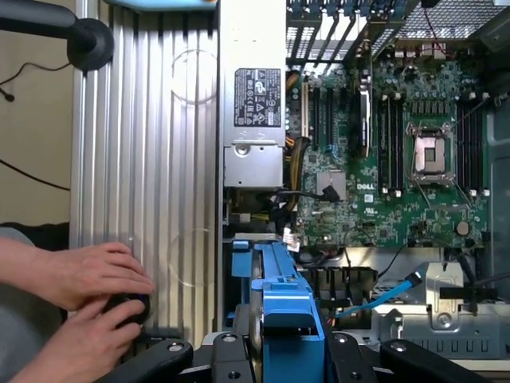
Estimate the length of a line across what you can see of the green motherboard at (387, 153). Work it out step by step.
Physical size ≈ 29.1 cm
Opposite edges: (384, 60), (392, 247)
Size in the image = √((392 - 384)² + (247 - 60)²) = 187 px
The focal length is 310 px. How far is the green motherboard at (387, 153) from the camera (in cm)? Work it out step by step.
Depth = focal length · physical size / size in the image = 310 · 29.1 / 187 = 48.2 cm
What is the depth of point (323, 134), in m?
0.486
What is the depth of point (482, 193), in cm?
47.3
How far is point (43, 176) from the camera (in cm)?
135.7
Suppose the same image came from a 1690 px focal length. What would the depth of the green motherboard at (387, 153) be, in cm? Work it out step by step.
Depth = focal length · physical size / size in the image = 1690 · 29.1 / 187 = 263.0 cm
